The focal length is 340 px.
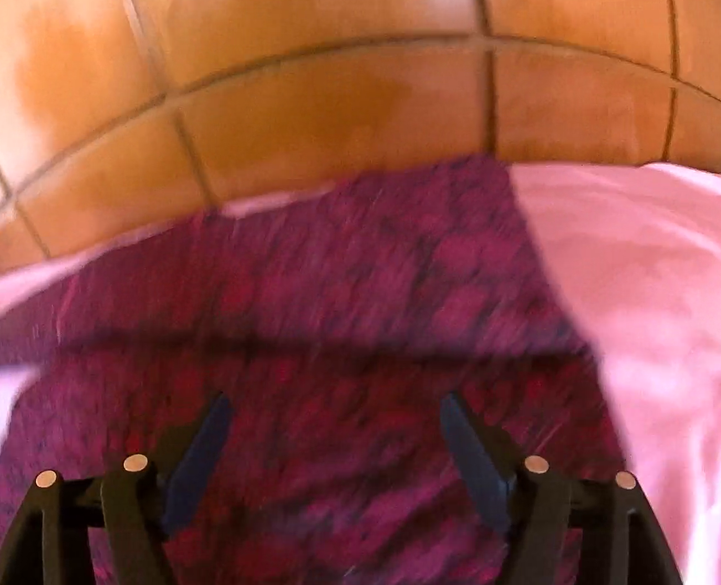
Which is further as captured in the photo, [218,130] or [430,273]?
[218,130]

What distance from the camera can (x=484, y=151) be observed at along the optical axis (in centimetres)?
39.8

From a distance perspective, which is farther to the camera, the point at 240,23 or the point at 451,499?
the point at 240,23

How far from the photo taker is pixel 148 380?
0.163 m

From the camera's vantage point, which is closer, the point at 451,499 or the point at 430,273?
the point at 451,499

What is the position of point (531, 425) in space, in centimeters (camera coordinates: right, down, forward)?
(7.2, 5.4, 12.1)

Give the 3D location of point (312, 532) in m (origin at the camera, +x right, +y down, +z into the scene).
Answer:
(-0.016, 0.090, 0.103)

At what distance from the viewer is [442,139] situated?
15.34 inches

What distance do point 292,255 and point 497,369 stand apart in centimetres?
12.4

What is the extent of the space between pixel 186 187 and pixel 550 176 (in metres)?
0.464

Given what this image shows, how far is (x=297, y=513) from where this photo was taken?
109mm

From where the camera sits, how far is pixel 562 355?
139 mm

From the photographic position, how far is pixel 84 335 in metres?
0.193

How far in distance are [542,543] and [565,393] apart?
9.9 cm

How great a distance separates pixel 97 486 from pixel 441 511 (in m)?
0.112

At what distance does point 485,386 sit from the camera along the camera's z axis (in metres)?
0.138

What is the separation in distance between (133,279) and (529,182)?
0.384 meters

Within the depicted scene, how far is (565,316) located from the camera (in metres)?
0.141

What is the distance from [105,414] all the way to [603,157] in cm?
64.8

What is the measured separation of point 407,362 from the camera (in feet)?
0.499

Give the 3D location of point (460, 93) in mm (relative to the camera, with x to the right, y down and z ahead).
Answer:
(126, -243, 352)

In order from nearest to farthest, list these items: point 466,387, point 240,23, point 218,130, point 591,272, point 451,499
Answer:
point 451,499 → point 466,387 → point 591,272 → point 240,23 → point 218,130

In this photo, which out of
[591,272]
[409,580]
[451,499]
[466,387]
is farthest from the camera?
[591,272]
